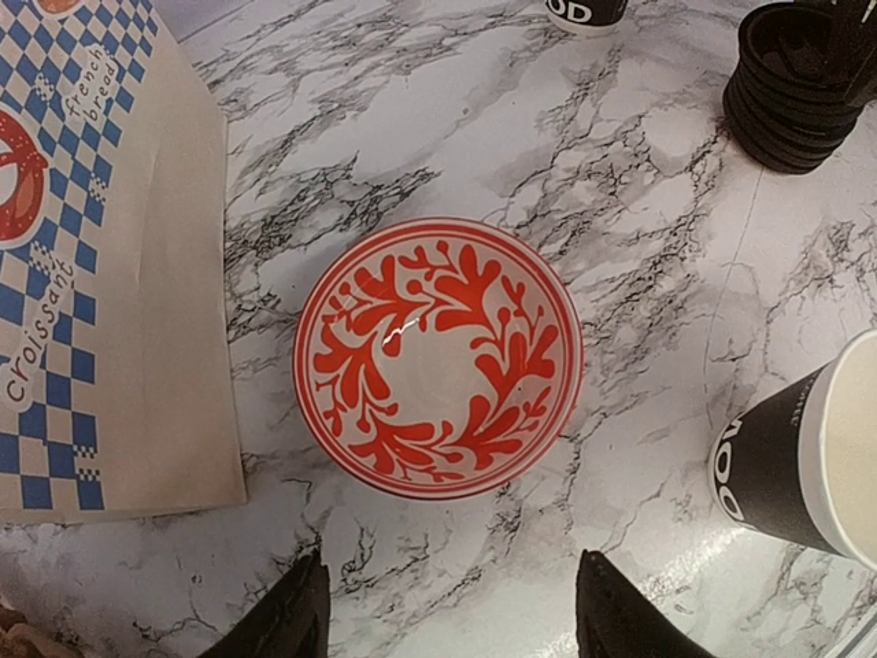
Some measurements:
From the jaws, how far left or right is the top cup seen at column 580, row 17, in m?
0.10 metres right, more or less.
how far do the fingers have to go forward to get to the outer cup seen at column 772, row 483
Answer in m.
0.04 metres more.
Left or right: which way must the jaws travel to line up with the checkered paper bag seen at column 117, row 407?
I'd say left.
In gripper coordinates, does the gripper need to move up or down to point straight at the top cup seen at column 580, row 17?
Go up.
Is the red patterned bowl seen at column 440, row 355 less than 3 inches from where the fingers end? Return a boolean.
False
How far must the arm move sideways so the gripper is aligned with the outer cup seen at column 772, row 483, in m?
Close to 0.12 metres right.
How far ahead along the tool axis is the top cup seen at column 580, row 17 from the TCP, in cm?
Looks like 30 centimetres.
